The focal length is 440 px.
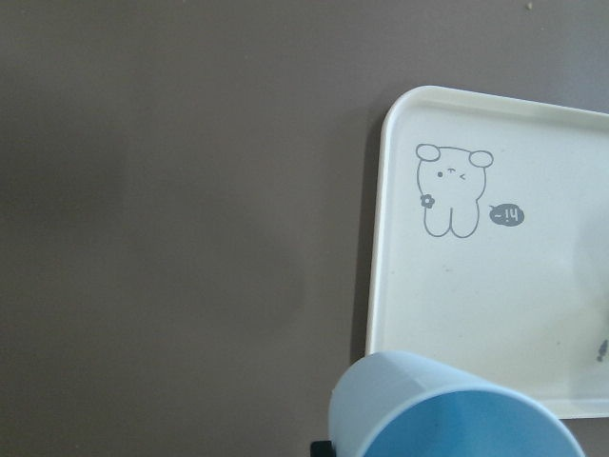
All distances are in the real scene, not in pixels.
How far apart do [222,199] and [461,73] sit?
19.0 centimetres

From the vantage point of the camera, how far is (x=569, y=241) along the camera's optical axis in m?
0.330

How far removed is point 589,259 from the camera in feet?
1.095

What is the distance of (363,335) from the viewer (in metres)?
0.293

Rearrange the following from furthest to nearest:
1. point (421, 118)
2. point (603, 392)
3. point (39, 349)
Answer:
point (603, 392)
point (421, 118)
point (39, 349)

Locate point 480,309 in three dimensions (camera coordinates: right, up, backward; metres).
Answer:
(0.123, -0.055, -0.312)

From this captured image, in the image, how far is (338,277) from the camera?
0.952ft

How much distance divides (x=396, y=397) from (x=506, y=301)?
16.6 centimetres

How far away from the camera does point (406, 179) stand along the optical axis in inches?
11.86

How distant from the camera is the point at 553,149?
32.9cm

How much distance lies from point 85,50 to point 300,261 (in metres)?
0.179

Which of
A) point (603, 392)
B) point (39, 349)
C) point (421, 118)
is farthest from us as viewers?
point (603, 392)

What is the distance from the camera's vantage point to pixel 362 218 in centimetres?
29.5

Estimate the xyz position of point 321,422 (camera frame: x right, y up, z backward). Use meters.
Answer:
(0.010, -0.123, -0.286)

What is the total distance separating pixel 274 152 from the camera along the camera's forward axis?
0.283 m

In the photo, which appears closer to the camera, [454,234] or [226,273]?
[226,273]

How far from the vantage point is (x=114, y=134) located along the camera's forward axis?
261 mm

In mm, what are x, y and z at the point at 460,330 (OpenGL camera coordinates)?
(108, -69, -308)

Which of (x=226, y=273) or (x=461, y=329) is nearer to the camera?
(x=226, y=273)

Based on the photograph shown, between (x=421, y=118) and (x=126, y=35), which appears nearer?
(x=126, y=35)

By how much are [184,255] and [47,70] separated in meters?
0.131

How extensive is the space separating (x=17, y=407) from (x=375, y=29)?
32.0 centimetres

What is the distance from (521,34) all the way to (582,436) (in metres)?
0.303
